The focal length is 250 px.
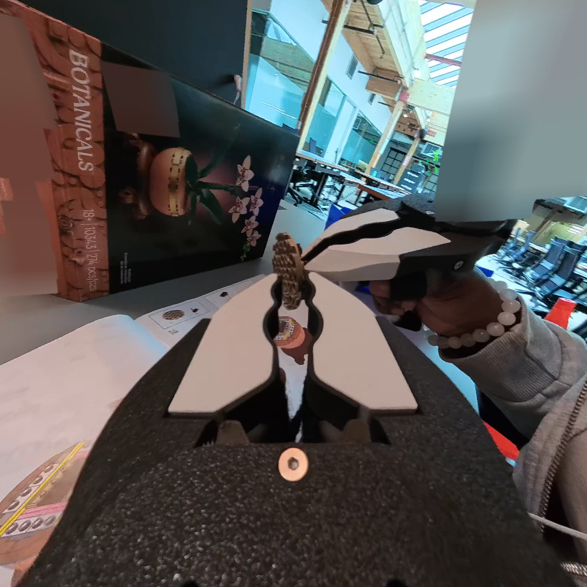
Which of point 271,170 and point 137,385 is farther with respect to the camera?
point 271,170

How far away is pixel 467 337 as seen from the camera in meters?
0.204

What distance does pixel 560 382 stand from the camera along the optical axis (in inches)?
7.74

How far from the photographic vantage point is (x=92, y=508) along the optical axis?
4.7 cm

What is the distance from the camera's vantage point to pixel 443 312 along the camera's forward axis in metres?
0.195

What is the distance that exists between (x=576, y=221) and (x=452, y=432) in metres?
6.889

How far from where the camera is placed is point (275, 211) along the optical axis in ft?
1.254

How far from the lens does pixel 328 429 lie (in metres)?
0.199

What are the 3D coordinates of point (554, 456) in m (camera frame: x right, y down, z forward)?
(0.171, 0.107, 0.162)

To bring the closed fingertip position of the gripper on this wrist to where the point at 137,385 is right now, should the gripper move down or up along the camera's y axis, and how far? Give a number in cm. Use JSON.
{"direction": "down", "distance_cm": 3.5}

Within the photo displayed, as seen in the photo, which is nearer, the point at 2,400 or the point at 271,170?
the point at 2,400

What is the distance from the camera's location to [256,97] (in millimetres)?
4496

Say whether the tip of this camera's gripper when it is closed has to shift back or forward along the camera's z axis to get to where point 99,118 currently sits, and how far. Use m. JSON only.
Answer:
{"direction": "forward", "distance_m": 0.021}

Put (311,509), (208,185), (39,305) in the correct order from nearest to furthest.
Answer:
(311,509), (39,305), (208,185)

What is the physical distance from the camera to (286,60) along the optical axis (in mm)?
4440

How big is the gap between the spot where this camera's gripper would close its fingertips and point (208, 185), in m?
0.181

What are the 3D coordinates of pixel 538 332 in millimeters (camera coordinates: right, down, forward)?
(194, 31, 195)

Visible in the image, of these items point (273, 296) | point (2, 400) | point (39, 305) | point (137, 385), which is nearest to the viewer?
point (137, 385)

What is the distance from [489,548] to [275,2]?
6061 millimetres

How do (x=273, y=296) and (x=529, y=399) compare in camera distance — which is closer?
(x=273, y=296)

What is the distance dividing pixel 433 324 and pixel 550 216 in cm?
679.4

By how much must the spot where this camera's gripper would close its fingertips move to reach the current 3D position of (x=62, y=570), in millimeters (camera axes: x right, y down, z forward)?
(-36, 52, -106)

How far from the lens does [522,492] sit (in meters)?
0.168

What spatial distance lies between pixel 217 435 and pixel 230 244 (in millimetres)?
305

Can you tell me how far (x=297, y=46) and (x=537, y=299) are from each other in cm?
562.6

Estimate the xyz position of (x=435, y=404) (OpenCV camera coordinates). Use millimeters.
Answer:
(37, 29, 64)

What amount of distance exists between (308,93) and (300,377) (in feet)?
16.670
